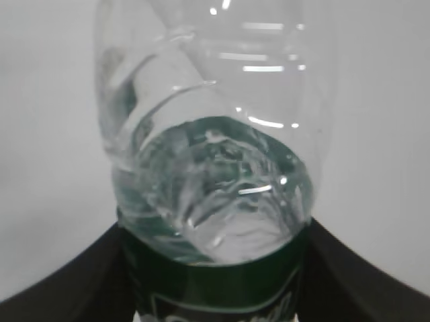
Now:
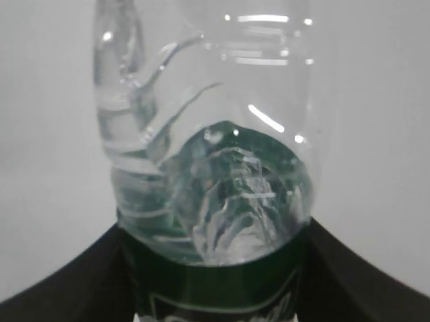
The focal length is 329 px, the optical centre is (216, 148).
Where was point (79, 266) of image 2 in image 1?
on the gripper
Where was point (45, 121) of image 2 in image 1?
[104, 171]
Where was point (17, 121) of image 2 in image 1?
[81, 180]
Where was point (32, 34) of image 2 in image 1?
[66, 102]
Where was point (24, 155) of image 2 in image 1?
[97, 206]
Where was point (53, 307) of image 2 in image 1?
on the gripper
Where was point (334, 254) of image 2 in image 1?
on the gripper
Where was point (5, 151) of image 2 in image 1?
[81, 209]
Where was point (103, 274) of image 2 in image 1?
on the gripper
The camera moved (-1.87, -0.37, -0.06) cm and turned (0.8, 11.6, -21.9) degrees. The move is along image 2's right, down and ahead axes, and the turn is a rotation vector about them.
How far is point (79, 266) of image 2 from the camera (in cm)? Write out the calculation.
Match in image 1: it moves with the camera, so can't triangulate
Depth by eye ≈ 8.0 cm
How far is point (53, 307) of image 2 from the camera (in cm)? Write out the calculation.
Match in image 1: it moves with the camera, so can't triangulate
Depth by eye ≈ 6.3 cm
